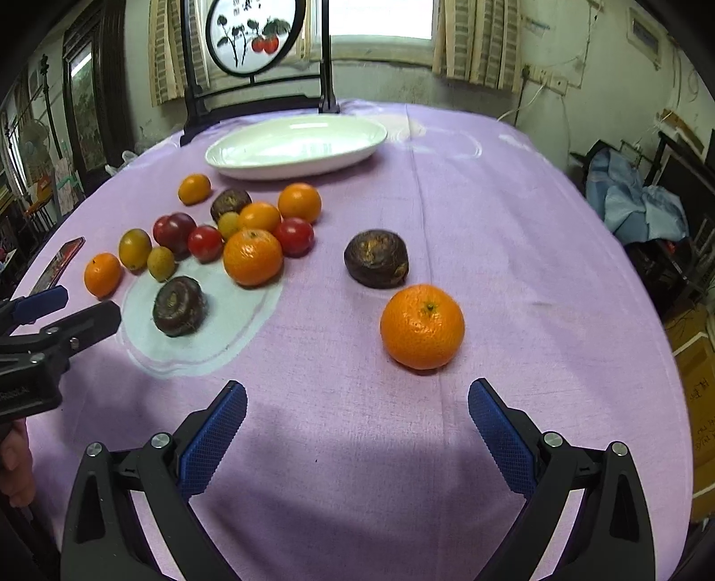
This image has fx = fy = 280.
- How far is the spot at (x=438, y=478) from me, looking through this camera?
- 10.9 cm
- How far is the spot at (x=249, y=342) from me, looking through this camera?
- 15.9 cm
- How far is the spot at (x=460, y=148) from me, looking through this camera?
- 35.9 cm
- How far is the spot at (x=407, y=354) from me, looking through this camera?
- 13.3 cm
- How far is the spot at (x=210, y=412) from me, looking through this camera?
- 8.1 cm
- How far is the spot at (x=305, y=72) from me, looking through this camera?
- 84.1 cm
